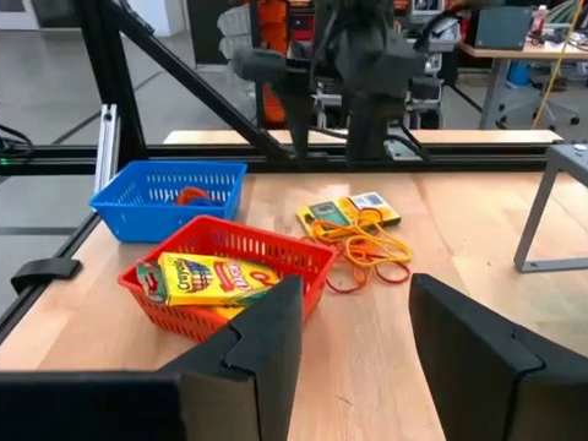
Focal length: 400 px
(1) So which is further, pixel <254, 312> or pixel <273, 112>?
Solution: Pixel <273, 112> is the farther one.
(2) How far back from the lens is pixel <562, 104>? In cm, please. A rough figure will do.
Solution: 338 cm from the camera.
(3) What is the distance between the camera and pixel <226, 243>? In cm, please. A rough figure will do.
Solution: Depth: 40 cm.
(4) For this image, determine the depth of pixel <355, 20>. In cm, please. A rough figure will do.
Solution: The depth is 30 cm.
(5) Pixel <347, 363> closer than pixel <333, 221>? (Y/N)
Solution: Y
